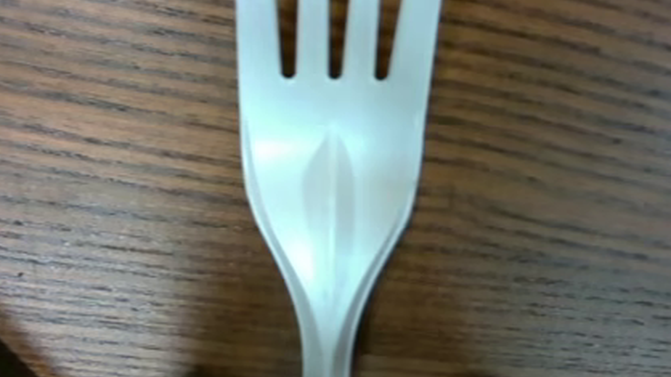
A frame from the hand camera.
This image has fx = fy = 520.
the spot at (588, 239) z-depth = 0.086m.
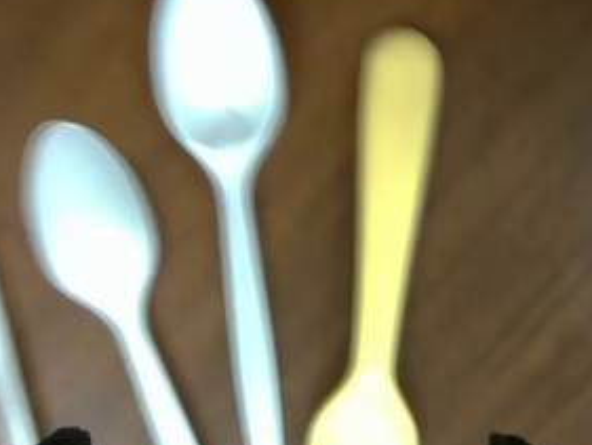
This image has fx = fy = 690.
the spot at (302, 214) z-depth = 0.218m.
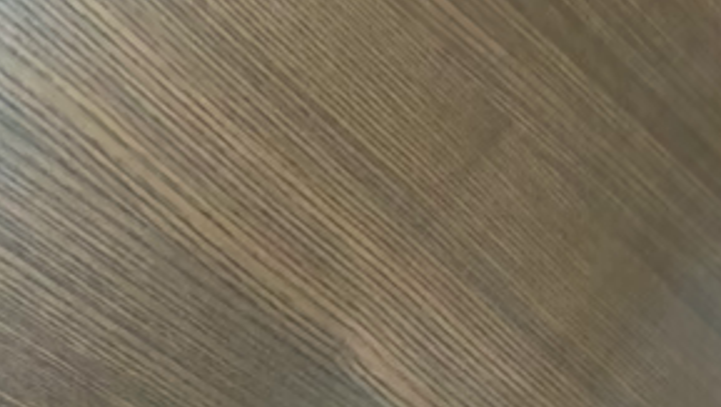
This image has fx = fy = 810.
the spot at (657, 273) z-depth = 0.304m.
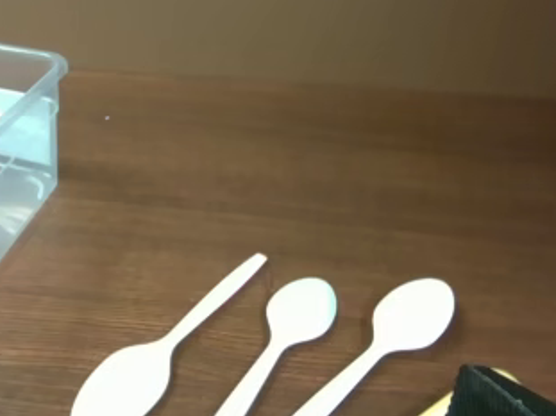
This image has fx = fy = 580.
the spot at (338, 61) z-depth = 0.635m.
